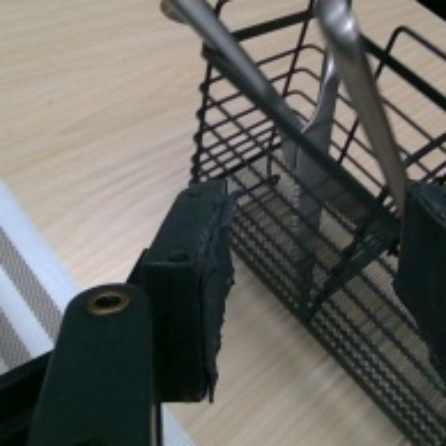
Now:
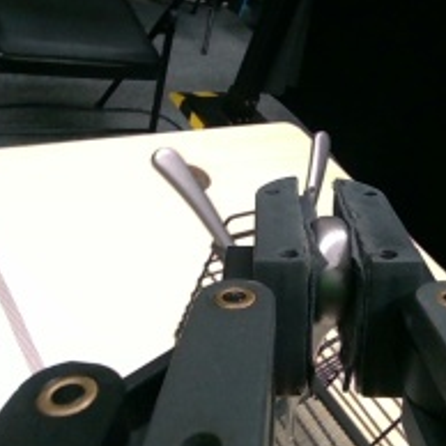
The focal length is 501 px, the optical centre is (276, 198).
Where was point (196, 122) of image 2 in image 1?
out of view
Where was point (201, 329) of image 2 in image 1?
on the gripper
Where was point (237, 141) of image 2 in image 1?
out of view
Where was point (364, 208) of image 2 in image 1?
moved
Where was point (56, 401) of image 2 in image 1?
on the gripper
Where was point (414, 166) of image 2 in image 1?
out of view
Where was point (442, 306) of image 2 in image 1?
on the gripper
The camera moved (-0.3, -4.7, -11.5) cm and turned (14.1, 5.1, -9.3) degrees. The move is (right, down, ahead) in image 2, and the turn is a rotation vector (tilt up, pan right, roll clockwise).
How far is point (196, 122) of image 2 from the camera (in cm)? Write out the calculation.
Match in image 1: out of view, so can't triangulate
Depth ≈ 178.0 cm
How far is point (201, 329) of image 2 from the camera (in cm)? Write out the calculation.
Match in image 1: it moves with the camera, so can't triangulate
Depth ≈ 6.5 cm
